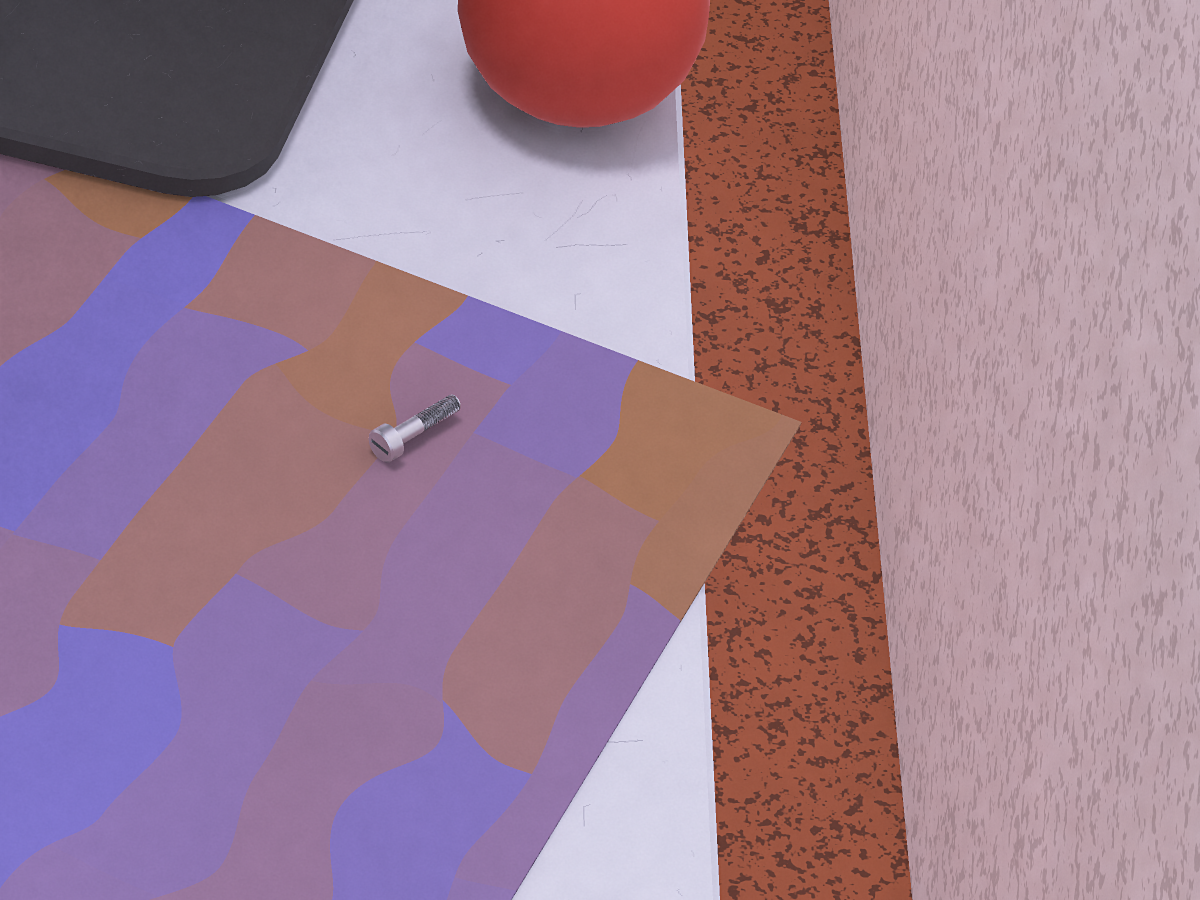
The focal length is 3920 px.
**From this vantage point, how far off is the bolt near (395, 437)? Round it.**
Around 101 centimeters.

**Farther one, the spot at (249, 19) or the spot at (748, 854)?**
The spot at (748, 854).

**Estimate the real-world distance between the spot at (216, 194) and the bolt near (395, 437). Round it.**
Around 11 centimeters.

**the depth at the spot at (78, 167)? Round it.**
Around 108 centimeters.

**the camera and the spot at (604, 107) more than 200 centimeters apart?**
No.

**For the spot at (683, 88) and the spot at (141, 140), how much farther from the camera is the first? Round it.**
Around 132 centimeters.

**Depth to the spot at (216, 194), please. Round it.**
Around 108 centimeters.

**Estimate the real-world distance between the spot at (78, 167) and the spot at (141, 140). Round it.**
Around 2 centimeters.

